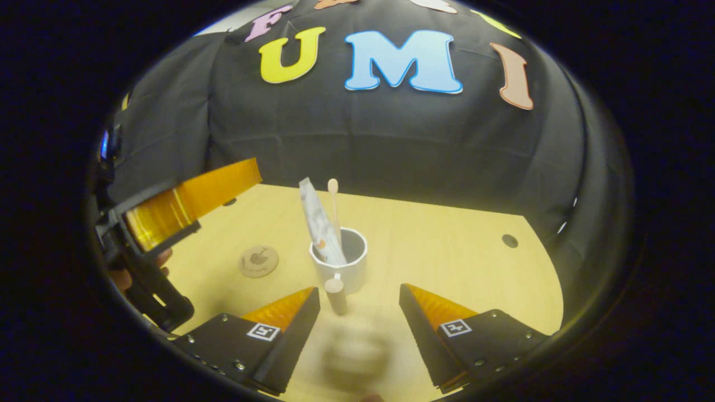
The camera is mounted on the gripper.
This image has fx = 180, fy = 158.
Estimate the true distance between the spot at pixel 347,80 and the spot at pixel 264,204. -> 0.521 m
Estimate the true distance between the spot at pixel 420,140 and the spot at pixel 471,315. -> 0.523 m
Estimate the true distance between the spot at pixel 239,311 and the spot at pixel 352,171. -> 0.570 m
